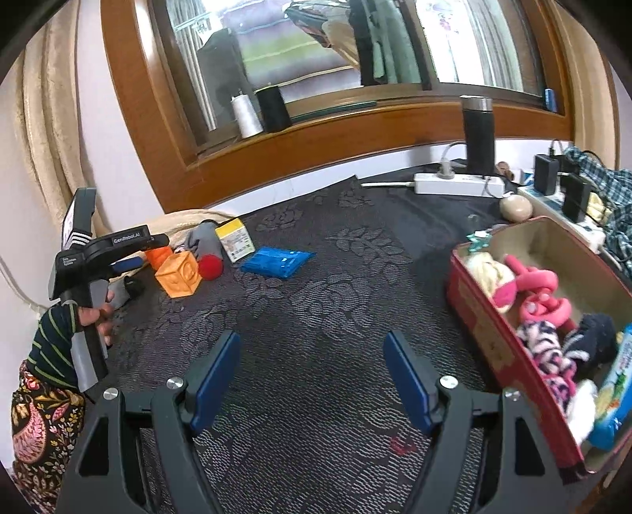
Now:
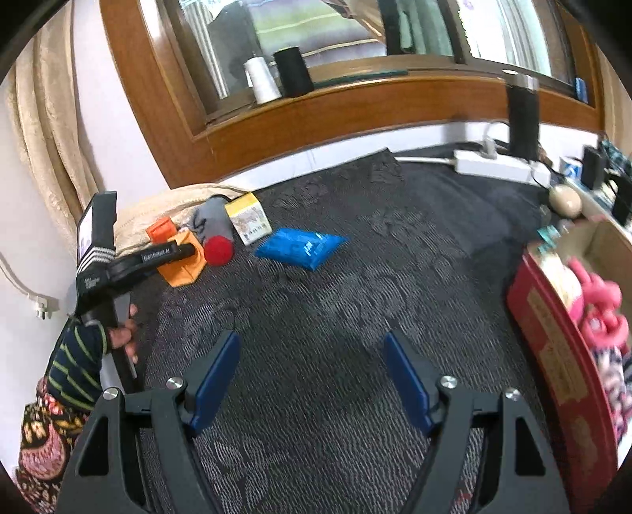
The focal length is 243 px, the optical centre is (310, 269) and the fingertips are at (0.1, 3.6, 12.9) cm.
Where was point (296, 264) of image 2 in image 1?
[274, 275]
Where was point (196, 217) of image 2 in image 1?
[190, 238]
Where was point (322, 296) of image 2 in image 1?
[293, 298]
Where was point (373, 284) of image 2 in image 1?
[334, 287]
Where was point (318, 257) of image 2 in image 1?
[291, 268]
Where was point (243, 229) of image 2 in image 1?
[231, 249]
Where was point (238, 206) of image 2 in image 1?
[226, 229]
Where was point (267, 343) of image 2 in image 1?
[249, 337]
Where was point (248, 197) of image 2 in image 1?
[234, 222]
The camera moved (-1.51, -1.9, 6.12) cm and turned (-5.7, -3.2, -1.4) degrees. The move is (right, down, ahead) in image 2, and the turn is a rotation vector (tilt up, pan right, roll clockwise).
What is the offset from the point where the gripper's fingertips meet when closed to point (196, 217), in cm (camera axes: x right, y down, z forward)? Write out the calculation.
In image 1: (190, 238)
Lens distortion: too large to triangulate
Depth ≈ 30.1 cm
Right of the camera ≈ -15.7 cm
Down from the camera ≈ -7.2 cm
From the fingertips = (right, down, depth) - fingertips = (-15.7, -7.2, 30.1) - (0.1, 3.6, 12.9) = (-15.8, -10.8, 17.2) cm
Would the fingertips close on that exact spot? no
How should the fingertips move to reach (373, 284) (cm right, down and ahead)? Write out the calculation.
In image 1: (334, 287)
Lens distortion: too large to triangulate
Depth ≈ 22.0 cm
Right of the camera ≈ 5.9 cm
Down from the camera ≈ 1.3 cm
From the fingertips = (right, down, depth) - fingertips = (5.9, 1.3, 22.0) - (0.1, 3.6, 12.9) = (5.8, -2.3, 9.1) cm
Would the fingertips close on that exact spot? no
